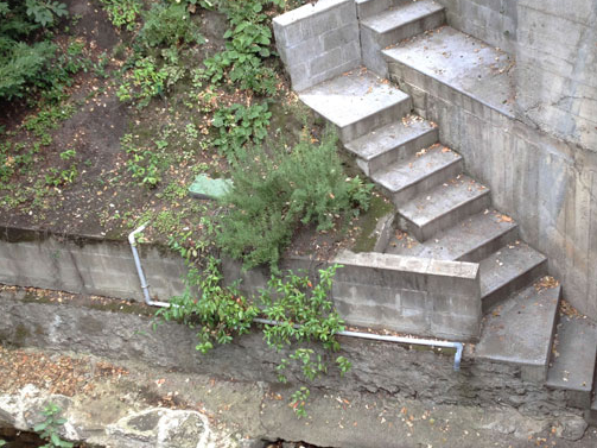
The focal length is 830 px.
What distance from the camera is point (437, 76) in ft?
29.6

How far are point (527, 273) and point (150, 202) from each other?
13.6ft

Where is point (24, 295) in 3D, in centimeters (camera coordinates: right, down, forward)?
(-318, 83, 976)

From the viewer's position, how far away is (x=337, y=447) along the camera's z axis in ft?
27.7

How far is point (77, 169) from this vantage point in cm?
978

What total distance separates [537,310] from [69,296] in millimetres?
5185

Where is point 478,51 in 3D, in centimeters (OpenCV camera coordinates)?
(204, -195, 934)

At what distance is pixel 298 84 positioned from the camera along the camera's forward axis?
9771 millimetres

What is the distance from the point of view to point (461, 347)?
317 inches

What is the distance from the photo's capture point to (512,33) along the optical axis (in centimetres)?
903

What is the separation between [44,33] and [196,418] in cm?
528

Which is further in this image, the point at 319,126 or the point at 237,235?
the point at 319,126

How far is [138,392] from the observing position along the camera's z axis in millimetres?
9313

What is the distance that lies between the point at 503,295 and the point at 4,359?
5.85m

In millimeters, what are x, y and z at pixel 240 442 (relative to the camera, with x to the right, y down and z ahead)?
(-595, 2236, 8613)

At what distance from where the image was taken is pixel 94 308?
30.9ft

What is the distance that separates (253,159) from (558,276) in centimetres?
343

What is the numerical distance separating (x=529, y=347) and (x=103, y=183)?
5.01 meters

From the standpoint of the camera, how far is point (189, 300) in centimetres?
862
